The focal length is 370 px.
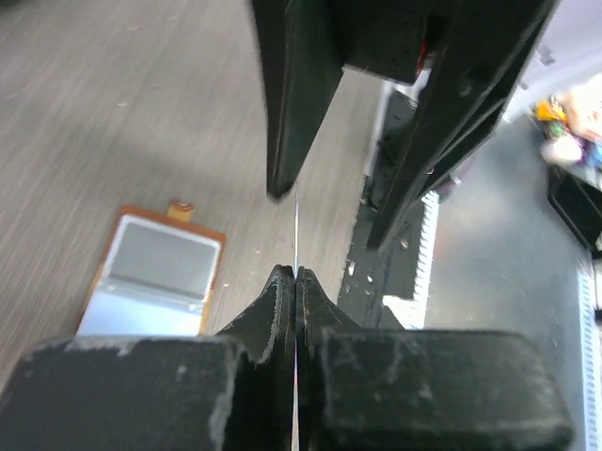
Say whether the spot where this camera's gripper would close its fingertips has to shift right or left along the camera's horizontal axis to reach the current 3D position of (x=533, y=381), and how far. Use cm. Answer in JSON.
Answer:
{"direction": "right", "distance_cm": 2.3}

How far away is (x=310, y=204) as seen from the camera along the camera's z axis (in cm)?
44.2

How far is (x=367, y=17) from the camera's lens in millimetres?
144

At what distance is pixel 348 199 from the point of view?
468 millimetres

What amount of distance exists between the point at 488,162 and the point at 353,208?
30.8 centimetres

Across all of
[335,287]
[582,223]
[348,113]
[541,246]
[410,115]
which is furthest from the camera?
[582,223]

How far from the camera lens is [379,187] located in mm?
487

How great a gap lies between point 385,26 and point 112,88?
0.324 metres

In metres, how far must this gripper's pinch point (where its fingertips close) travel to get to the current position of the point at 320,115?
0.081

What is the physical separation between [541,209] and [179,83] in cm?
63.1

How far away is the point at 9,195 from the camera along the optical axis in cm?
30.8

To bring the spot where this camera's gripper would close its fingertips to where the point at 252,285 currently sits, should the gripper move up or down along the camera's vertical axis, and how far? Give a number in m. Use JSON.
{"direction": "down", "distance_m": 0.042}

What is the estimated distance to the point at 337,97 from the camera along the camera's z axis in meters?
0.504

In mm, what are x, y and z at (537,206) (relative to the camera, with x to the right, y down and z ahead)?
(421, -38, 654)

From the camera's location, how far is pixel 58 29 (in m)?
0.360

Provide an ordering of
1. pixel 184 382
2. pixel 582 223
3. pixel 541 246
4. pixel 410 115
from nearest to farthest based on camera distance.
pixel 184 382
pixel 410 115
pixel 541 246
pixel 582 223

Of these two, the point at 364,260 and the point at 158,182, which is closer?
the point at 158,182

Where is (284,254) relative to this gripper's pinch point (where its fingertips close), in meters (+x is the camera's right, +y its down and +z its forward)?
(-0.016, 0.011, 0.261)

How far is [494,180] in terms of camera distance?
0.616 meters

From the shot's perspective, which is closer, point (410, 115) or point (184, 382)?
point (184, 382)

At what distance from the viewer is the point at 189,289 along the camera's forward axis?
34.6cm

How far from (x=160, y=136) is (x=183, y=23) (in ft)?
0.493

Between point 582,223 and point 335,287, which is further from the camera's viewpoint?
point 582,223

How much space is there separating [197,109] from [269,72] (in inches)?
11.42

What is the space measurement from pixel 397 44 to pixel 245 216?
0.276 metres

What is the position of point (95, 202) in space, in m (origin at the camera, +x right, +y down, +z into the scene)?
(-0.190, -0.023, 0.337)

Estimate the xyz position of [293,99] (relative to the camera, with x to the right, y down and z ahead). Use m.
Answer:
(-0.004, -0.052, 0.149)
